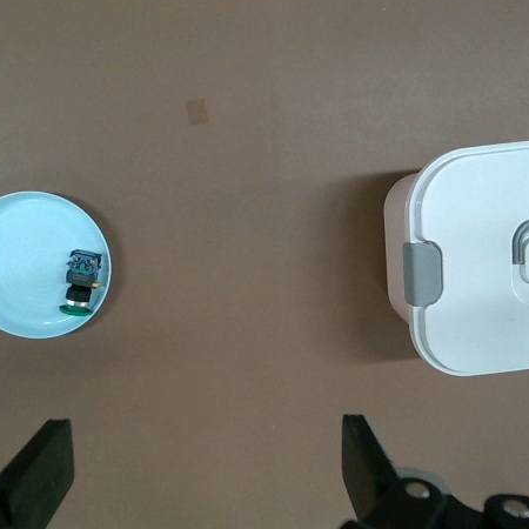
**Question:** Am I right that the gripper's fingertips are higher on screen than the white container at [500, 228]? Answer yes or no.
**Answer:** No.

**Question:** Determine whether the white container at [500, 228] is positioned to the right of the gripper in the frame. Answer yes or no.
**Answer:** Yes.

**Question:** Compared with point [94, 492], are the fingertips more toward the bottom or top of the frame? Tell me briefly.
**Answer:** The fingertips are nearer the top of the frame than point [94, 492].

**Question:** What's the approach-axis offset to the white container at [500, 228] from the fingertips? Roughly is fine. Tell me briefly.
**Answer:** Roughly 12in ahead of the tips.

